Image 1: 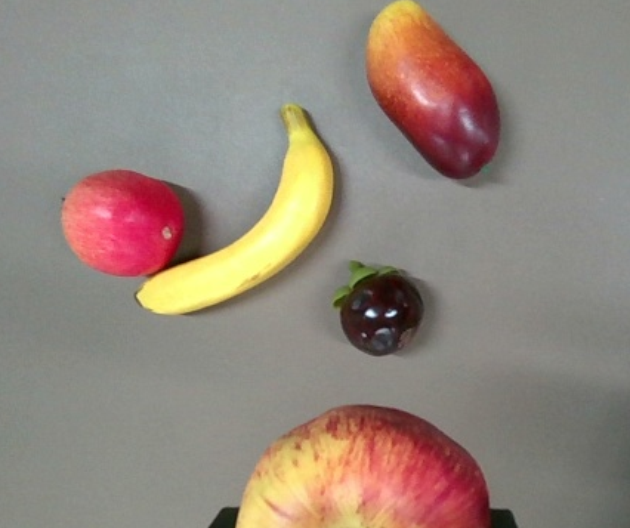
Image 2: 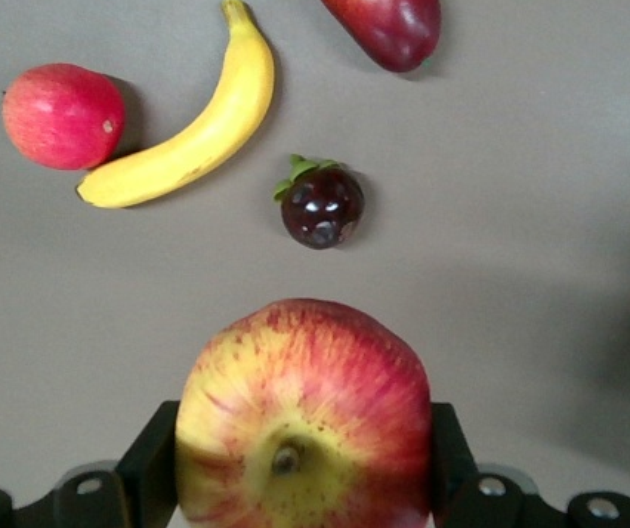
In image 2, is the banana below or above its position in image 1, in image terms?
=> above
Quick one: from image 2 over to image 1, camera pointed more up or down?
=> up
